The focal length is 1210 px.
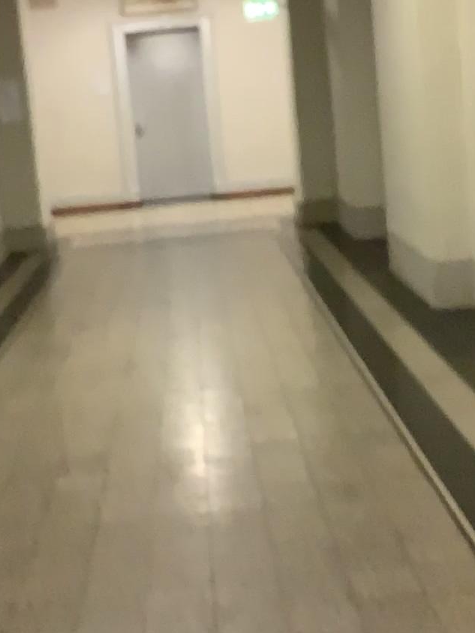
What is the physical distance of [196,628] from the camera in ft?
11.2

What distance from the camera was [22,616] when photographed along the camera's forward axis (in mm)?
3607

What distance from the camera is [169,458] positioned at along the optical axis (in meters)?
4.95

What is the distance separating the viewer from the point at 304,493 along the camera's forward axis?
4448mm

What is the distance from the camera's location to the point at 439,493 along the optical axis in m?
4.34

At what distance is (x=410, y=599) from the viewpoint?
3499 mm
